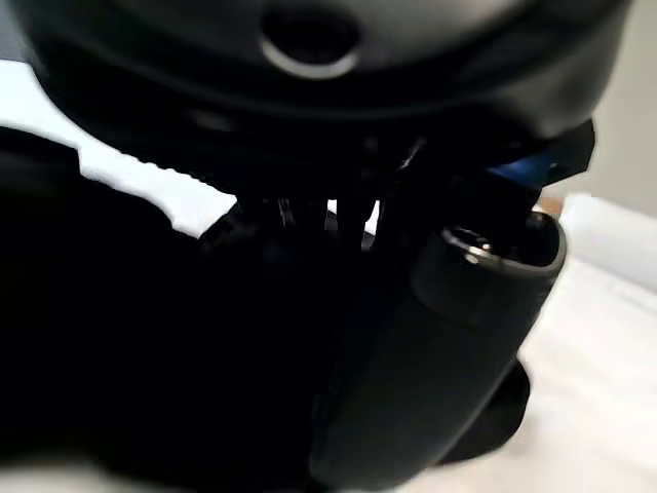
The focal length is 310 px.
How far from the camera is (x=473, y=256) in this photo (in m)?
0.06

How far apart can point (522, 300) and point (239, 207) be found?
9.9cm

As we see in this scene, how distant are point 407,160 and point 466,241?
21mm

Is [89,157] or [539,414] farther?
[89,157]

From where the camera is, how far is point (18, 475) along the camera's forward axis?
0.310 feet

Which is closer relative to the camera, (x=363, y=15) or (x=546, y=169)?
(x=363, y=15)

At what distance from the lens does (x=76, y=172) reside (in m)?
0.13

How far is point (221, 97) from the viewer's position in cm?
5.2

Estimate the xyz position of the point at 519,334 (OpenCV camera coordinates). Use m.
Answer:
(0.039, 0.017, 0.069)

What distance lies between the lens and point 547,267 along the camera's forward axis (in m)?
0.06

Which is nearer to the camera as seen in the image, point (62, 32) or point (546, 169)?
point (62, 32)

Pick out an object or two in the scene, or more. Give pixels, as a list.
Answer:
- black cloth (123, 339)

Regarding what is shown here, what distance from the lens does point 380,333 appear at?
0.239 ft

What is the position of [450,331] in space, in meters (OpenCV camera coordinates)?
(0.023, 0.016, 0.068)

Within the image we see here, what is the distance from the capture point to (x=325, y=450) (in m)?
0.09

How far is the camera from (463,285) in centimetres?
6.4

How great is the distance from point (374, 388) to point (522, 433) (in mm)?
116

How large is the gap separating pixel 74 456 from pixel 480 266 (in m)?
0.14
